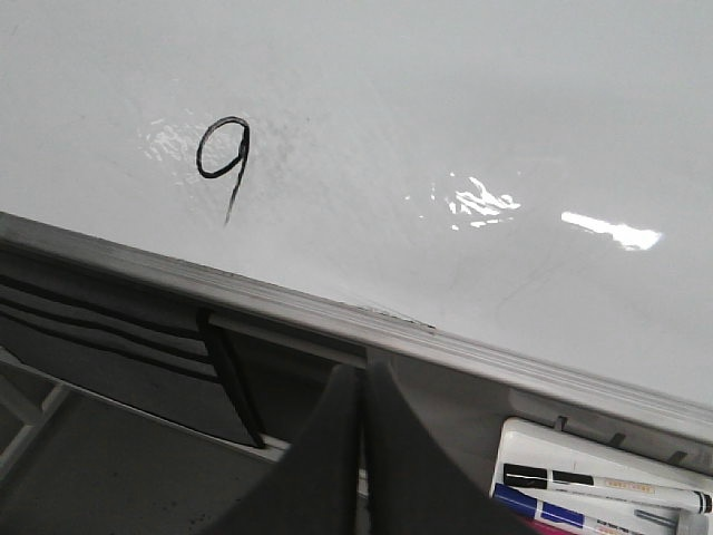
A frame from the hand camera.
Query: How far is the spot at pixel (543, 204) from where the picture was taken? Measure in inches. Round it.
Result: around 11 inches
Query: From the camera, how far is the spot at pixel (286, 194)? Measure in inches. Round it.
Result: around 13 inches
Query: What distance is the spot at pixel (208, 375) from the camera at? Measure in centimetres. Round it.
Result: around 55 centimetres
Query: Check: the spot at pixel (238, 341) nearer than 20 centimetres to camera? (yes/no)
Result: no
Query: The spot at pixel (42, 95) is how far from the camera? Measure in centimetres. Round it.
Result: around 37 centimetres
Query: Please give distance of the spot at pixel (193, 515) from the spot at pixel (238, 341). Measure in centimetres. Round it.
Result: around 75 centimetres
